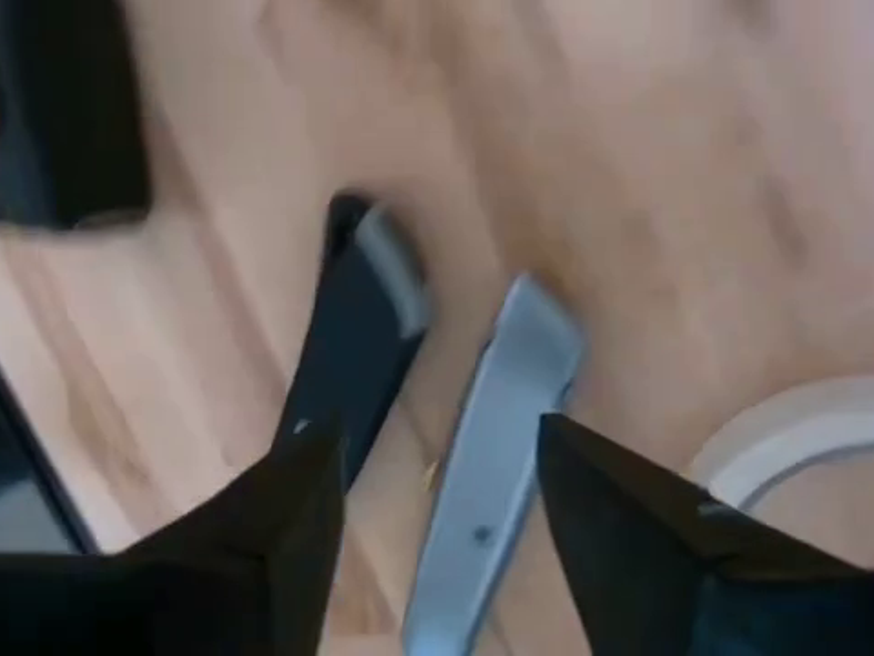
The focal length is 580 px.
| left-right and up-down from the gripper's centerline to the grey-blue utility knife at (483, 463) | right: 0.02 metres, then down: 0.04 metres |
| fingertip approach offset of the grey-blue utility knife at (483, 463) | 0.05 metres |
